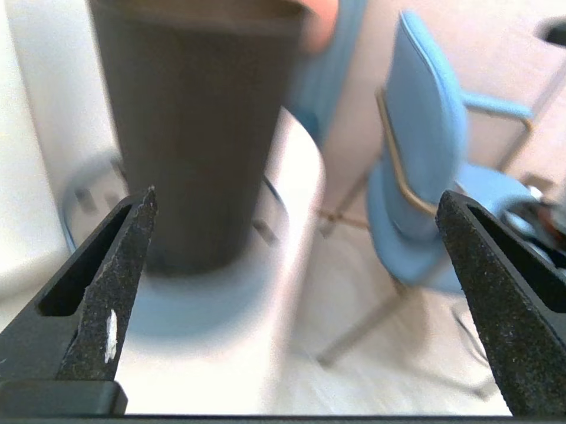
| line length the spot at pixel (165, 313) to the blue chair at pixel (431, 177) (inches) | 21.4 |
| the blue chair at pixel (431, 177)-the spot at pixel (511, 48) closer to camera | blue chair at pixel (431, 177) |
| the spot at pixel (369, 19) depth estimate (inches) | 41.5 |
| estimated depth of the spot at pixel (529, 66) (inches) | 42.6 |
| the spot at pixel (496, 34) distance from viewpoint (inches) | 41.1 |
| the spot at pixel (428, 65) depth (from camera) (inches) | 25.1 |
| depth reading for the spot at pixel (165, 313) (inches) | 9.0 |
